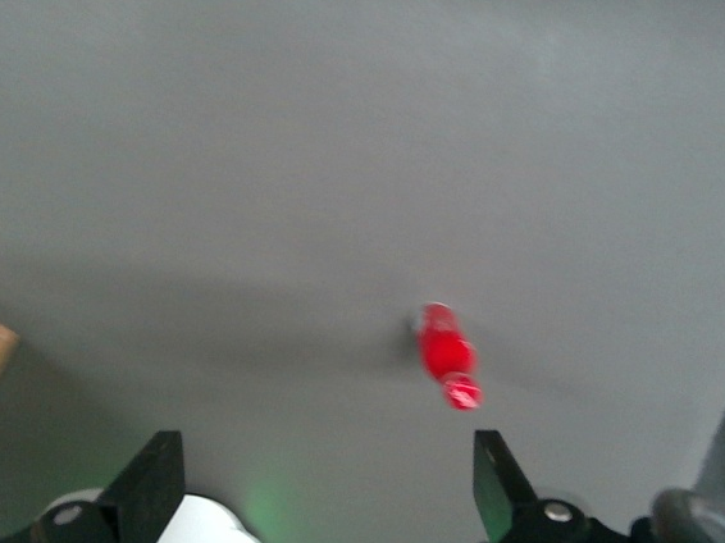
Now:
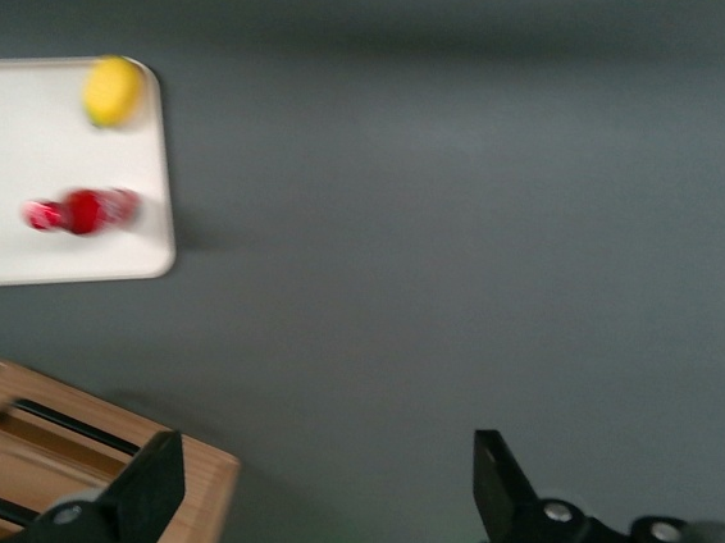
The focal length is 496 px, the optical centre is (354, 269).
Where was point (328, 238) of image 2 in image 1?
[130, 100]
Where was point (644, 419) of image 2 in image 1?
[488, 380]
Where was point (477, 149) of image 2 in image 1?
[321, 17]
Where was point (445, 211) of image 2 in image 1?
[274, 90]
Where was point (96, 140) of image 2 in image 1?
out of view
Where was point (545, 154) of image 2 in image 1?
[406, 37]
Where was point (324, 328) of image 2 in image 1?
[119, 208]
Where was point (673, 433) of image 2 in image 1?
[519, 402]
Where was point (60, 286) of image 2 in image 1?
out of view
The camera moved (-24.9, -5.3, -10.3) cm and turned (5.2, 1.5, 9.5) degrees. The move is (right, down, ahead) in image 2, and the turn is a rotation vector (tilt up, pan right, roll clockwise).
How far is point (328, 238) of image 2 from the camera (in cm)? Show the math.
In image 1: (130, 100)
Lens distortion: small
Corrected for the turn = (130, 100) rotated by (-5.2, -1.5, -9.5) degrees = (99, 186)
Disparity in x = 99 − 328 = -229 px
Pixels from centre = 99 − 354 = -255 px
Depth = (focal length × move right − pixels from centre × move ahead) / disparity = (496 × (-24.9) − (-255) × (-10.3)) / (-229) = (-12350.4 − 2626.5) / (-229) = -14976.9 / (-229) = 65.4 cm
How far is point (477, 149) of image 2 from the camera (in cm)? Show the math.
In image 1: (321, 17)
Lens distortion: small
Corrected for the turn = (321, 17) rotated by (-5.2, -1.5, -9.5) degrees = (274, 80)
Disparity in x = 274 − 477 = -203 px
Pixels from centre = 274 − 354 = -80 px
Depth = (focal length × move right − pixels from centre × move ahead) / disparity = (496 × (-24.9) − (-80) × (-10.3)) / (-203) = (-12350.4 − 824) / (-203) = -13174.4 / (-203) = 64.9 cm
